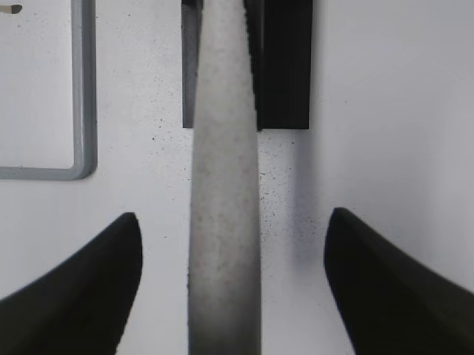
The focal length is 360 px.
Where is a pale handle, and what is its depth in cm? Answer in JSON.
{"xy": [223, 222], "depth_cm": 9.1}
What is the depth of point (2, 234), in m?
0.240
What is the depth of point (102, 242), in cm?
9.7
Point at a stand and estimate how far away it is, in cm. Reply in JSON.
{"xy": [285, 66], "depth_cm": 21.6}
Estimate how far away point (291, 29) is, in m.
0.213
